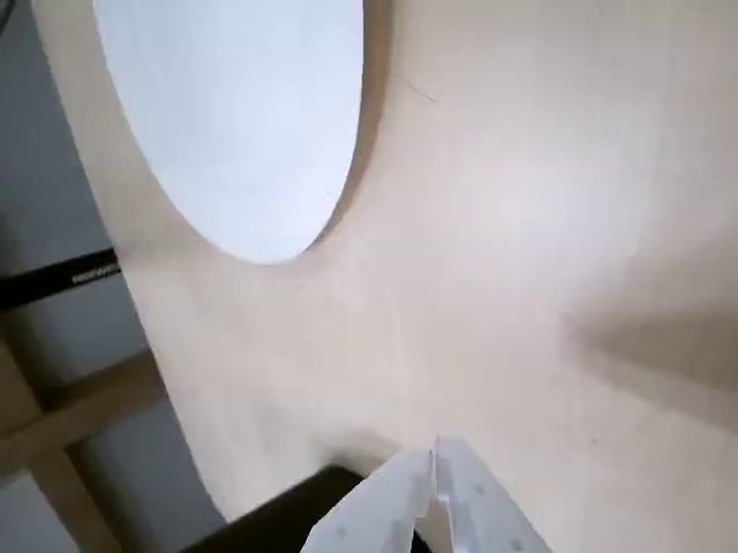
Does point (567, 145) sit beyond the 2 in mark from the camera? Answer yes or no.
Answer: yes
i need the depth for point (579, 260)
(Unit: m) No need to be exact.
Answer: 0.10 m
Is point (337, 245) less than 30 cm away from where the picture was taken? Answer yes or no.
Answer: yes
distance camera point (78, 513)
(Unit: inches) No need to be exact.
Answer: 25 in
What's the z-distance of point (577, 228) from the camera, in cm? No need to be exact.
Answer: 10 cm
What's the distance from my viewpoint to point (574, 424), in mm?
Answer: 120 mm
